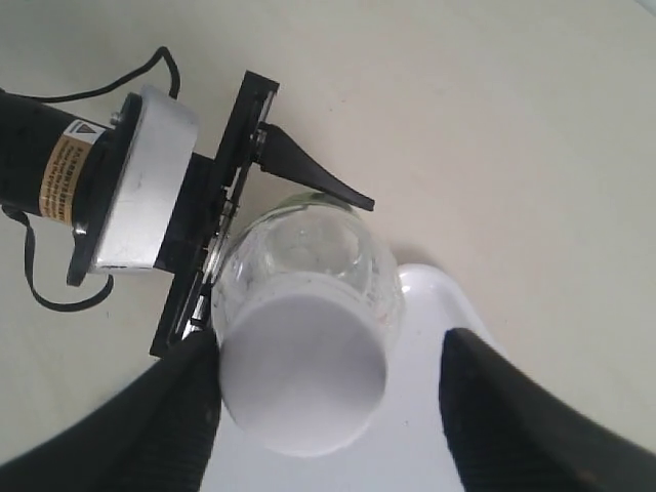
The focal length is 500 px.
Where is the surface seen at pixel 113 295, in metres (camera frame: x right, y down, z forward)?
(-0.153, 0.050, 0.364)

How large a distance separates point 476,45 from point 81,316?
1.158 ft

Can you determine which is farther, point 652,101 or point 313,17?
point 313,17

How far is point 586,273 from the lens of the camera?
324 millimetres

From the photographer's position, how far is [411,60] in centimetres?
39.2

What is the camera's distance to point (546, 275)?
1.073 feet

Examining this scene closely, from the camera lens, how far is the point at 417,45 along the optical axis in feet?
1.296

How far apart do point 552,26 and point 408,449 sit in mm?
319

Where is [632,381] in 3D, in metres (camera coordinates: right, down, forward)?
(0.181, 0.092, 0.301)

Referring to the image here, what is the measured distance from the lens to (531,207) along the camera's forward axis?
1.124 feet

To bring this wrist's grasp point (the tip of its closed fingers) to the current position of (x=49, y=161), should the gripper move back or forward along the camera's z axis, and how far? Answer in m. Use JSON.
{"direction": "forward", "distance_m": 0.124}

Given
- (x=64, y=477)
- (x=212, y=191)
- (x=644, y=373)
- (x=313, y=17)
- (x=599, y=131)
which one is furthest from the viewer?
(x=313, y=17)

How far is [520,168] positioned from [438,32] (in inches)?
5.07

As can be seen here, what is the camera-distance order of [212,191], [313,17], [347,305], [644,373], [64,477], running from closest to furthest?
[64,477], [347,305], [212,191], [644,373], [313,17]

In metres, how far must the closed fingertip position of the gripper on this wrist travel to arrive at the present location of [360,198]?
0.171

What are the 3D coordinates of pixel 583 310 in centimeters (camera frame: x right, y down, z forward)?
(16.0, 5.3, 31.8)

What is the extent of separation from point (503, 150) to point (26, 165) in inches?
11.54

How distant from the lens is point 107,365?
1.144 ft

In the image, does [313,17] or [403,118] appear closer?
[403,118]

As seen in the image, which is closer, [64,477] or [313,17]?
[64,477]

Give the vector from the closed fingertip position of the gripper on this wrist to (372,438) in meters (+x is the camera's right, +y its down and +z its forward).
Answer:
(0.026, 0.094, 0.186)

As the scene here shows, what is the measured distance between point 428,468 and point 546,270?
143 mm

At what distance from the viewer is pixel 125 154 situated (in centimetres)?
19.2

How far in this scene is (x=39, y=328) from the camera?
36.5 cm

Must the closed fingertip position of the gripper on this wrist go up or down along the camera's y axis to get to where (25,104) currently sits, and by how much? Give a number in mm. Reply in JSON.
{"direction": "up", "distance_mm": 94}

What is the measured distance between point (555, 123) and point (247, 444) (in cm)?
29.9

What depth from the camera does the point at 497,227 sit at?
1.120 ft
